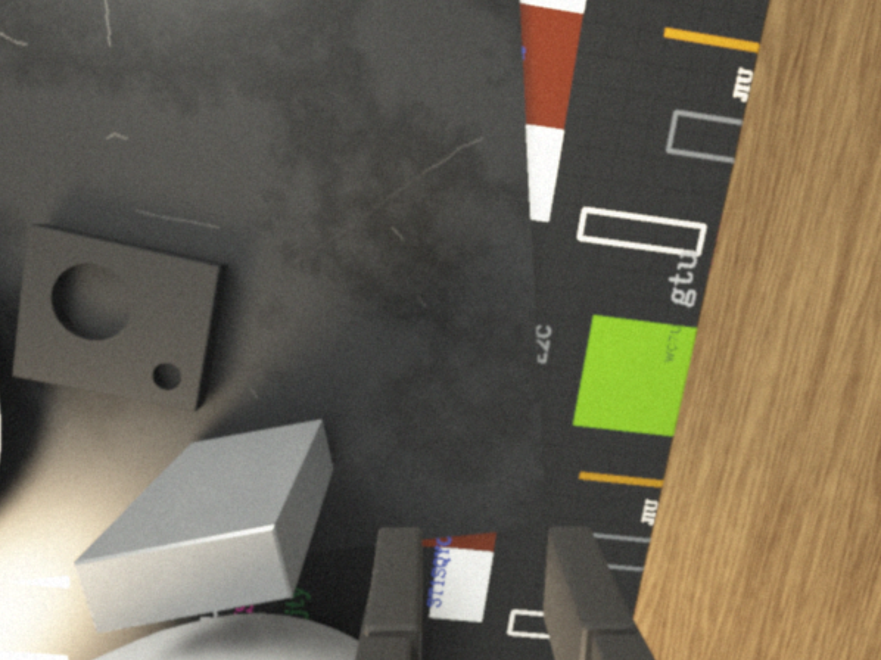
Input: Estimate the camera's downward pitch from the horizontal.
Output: Approx. 78°
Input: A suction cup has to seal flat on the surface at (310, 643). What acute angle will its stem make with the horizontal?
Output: Approx. 25°
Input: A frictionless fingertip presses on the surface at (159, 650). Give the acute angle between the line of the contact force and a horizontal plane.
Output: Approx. 21°
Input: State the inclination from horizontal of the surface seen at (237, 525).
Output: Approx. 89°
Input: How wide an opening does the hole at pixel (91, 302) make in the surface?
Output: Approx. 32mm
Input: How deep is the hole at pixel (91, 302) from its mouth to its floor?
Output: Approx. 7mm
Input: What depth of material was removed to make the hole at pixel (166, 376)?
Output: Approx. 6mm
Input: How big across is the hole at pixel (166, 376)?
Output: Approx. 12mm
